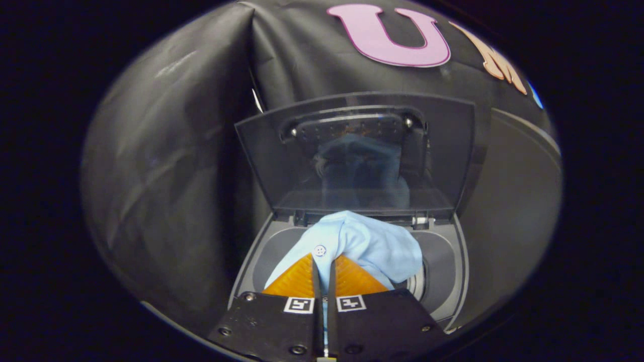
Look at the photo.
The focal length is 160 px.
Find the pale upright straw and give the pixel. No pale upright straw visible.
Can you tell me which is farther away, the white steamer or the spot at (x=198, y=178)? Not in this picture.
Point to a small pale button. (x=320, y=250)
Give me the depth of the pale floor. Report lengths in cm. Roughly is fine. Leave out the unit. Not in view.
